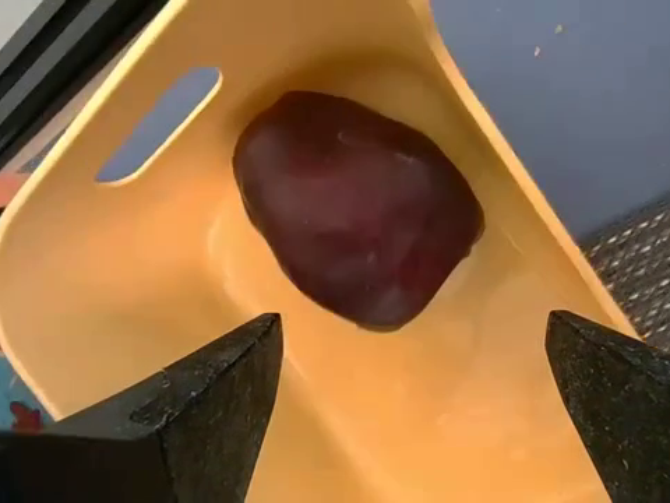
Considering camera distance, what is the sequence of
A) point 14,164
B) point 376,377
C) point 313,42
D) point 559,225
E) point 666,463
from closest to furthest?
point 666,463 → point 559,225 → point 313,42 → point 376,377 → point 14,164

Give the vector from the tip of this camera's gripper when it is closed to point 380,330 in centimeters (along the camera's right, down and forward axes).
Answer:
(-0.8, 0.3, 2.5)

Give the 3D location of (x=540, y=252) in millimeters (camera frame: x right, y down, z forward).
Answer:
(68, 0, 143)

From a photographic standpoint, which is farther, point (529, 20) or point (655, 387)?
point (529, 20)

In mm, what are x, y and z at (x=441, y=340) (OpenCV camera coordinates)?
(42, 34, 172)

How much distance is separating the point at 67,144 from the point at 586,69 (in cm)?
14.7

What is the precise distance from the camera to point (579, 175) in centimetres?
14.0

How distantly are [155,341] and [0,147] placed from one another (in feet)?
0.436

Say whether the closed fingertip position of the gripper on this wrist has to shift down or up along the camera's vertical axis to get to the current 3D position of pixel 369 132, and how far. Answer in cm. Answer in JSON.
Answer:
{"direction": "up", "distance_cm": 5.2}

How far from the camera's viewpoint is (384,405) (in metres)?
0.187

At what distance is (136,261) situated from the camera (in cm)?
16.8

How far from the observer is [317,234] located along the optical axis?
4.85 inches

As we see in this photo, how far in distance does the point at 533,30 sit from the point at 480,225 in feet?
0.215

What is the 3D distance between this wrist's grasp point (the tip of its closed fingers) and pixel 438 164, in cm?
4.4

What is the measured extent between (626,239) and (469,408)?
0.284 feet

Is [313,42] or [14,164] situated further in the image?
[14,164]

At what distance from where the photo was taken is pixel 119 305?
163 millimetres

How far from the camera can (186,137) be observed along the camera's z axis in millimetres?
143

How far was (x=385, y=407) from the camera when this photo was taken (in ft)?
0.614

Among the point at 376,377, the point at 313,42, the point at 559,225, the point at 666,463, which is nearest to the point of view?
the point at 666,463

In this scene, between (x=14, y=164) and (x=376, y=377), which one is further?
(x=14, y=164)

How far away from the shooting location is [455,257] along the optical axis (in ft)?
0.409

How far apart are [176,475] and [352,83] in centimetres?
11.0

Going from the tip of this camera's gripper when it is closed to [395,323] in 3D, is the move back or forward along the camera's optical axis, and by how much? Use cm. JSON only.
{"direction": "forward", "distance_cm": 2.1}

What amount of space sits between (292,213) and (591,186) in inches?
3.80

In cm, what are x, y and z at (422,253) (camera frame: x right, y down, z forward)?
(2.3, 0.1, 11.8)

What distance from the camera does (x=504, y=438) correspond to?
17.3cm
